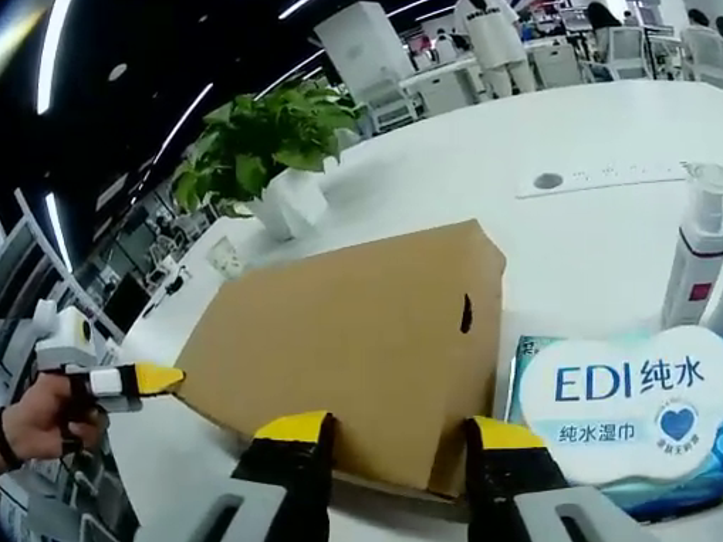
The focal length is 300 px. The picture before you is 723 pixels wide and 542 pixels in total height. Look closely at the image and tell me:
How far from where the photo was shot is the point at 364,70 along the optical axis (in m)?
4.302

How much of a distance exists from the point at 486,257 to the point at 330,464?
12.8 cm

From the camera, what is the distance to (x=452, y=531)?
0.121 meters

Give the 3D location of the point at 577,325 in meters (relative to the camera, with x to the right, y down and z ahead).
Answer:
(0.155, 0.040, 0.174)

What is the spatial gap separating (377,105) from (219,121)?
2.972 meters

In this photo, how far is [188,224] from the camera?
4.785 meters

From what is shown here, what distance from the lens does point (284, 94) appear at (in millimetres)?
471

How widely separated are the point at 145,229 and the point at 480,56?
6062mm

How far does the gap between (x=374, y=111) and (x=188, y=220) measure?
388.4cm

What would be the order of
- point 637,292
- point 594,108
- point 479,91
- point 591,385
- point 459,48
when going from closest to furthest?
point 591,385
point 637,292
point 594,108
point 479,91
point 459,48

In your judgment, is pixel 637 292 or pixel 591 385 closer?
pixel 591 385

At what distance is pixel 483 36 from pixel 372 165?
6.873 ft

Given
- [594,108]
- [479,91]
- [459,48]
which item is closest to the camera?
[594,108]

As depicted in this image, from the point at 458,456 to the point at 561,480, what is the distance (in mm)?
45

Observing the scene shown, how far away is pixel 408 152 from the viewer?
0.665 meters

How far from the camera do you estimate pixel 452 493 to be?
85mm

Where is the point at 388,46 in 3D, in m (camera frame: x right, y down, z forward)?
(0.312, -3.779, 3.976)

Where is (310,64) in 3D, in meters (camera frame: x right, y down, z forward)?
(-1.082, -3.846, 4.591)

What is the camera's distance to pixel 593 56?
1599 millimetres

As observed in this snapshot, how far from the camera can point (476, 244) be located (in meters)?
0.148

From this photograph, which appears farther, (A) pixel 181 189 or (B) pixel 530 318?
(A) pixel 181 189

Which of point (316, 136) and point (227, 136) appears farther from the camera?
point (316, 136)

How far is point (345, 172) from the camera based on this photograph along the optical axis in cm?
80.1
